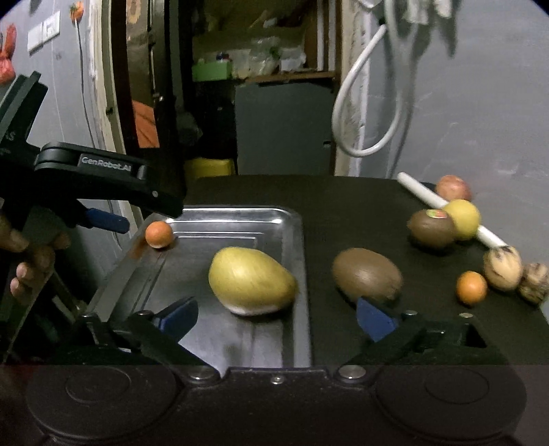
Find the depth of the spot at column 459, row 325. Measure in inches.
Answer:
It's about 2.9 inches away.
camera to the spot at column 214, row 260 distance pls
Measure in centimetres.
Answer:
Depth: 20.5 centimetres.
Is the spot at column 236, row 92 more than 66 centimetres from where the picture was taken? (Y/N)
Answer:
Y
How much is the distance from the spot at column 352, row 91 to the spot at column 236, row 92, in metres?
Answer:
Just about 0.507 metres.
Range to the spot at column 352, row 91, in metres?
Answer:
I'd estimate 0.581 metres.
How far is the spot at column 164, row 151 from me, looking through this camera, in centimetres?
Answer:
133.8 centimetres, roughly.
